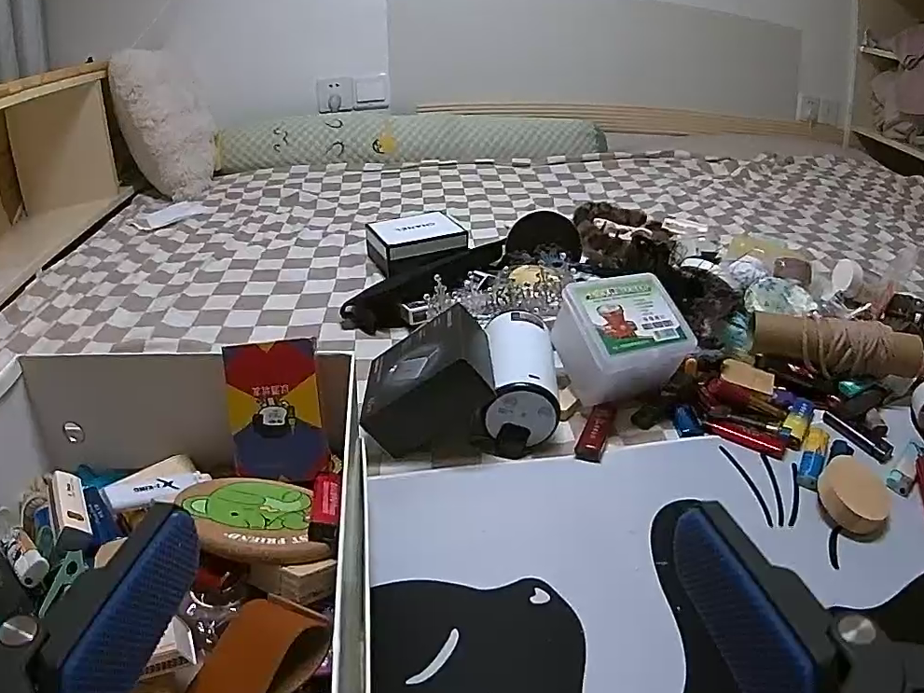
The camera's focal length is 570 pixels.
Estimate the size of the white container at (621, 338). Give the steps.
Real size ≈ 10.8 cm
Edges: (597, 279), (647, 394)
Apparent size = √((647 − 597)² + (394 − 279)²) = 125 px
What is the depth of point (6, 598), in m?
0.208
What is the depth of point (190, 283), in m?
0.721
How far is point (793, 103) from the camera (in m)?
1.329
